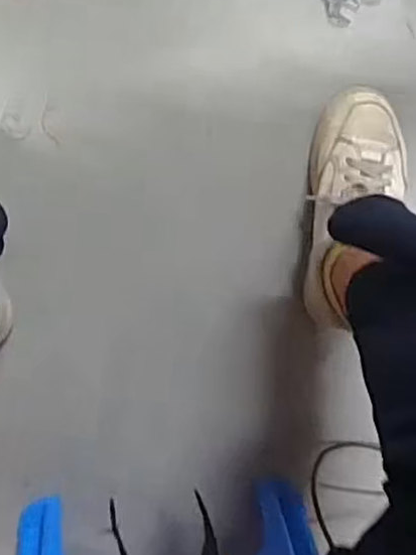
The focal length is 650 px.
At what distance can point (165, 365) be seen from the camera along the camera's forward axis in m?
0.682

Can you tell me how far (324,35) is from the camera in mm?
620

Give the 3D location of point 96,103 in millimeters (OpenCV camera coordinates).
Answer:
(-110, -171, 618)

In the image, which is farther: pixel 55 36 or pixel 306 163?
pixel 306 163

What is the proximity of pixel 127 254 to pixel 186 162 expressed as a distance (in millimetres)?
112

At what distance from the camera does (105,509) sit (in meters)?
0.667

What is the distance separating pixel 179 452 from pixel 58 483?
124 millimetres

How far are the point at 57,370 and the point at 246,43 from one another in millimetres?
374

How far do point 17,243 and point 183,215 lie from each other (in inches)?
6.67

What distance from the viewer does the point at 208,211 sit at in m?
0.661

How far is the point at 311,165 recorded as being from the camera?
2.122 ft

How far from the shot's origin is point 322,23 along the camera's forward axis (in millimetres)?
615

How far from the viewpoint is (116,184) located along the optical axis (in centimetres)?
64.6

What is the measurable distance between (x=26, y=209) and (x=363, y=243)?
32.8cm

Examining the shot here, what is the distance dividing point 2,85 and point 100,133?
105 mm

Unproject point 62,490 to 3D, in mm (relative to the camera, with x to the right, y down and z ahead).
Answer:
(-145, 209, 661)

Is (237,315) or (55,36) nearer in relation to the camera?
(55,36)

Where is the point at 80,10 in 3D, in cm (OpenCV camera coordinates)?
(-12.1, -25.4, 58.6)

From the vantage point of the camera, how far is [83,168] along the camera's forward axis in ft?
2.078

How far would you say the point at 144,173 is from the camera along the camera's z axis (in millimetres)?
646

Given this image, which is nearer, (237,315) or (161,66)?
(161,66)
